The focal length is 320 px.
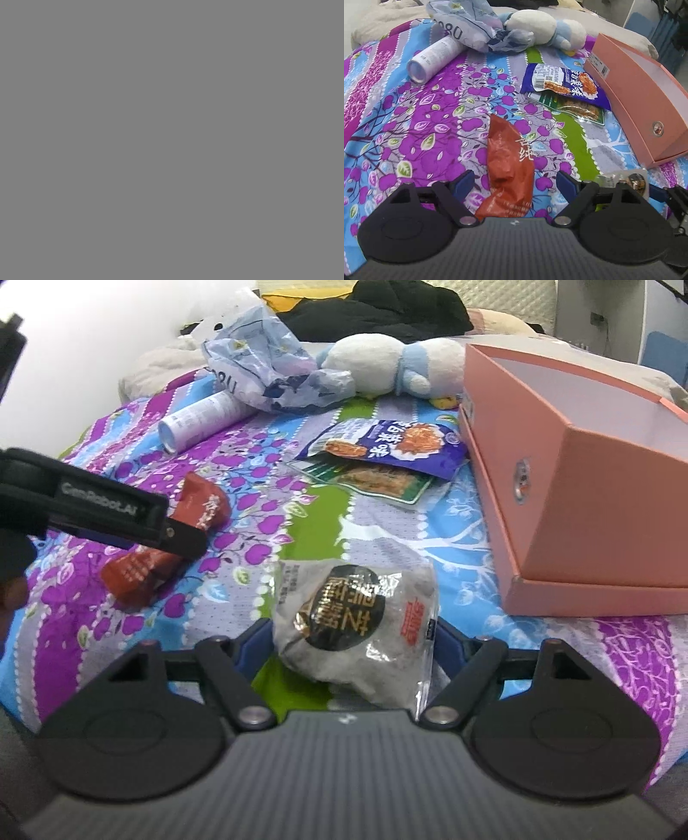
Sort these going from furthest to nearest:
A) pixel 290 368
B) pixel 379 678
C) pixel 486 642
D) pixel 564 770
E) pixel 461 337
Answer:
pixel 461 337
pixel 290 368
pixel 379 678
pixel 486 642
pixel 564 770

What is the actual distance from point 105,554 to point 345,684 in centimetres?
25.3

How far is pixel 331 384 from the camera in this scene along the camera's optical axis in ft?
1.312

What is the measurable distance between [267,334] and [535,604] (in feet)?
1.759

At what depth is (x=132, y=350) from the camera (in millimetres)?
1055

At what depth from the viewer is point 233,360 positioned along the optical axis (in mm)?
420

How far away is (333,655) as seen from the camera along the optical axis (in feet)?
0.393

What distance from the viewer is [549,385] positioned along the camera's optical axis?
0.315 m

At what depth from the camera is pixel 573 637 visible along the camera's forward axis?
0.153 meters

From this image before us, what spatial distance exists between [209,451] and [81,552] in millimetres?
207

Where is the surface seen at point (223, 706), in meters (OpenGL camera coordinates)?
(-0.028, -0.035, -0.061)

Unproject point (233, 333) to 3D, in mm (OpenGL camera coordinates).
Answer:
(-196, 363, -426)

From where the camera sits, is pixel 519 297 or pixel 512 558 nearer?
pixel 512 558

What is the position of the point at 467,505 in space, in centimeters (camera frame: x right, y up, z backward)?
(10.2, 3.6, -25.9)

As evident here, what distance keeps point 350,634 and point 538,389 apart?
1.305ft

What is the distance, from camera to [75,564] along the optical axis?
0.711 ft

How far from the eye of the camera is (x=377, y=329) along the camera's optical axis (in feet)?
2.123

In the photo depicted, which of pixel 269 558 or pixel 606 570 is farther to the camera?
pixel 269 558

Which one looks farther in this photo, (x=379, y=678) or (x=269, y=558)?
(x=269, y=558)

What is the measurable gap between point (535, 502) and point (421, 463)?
0.149 meters

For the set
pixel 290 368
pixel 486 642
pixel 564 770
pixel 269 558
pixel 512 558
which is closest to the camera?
pixel 564 770

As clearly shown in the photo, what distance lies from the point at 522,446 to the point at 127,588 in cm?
26.3

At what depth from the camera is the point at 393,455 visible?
29.0cm
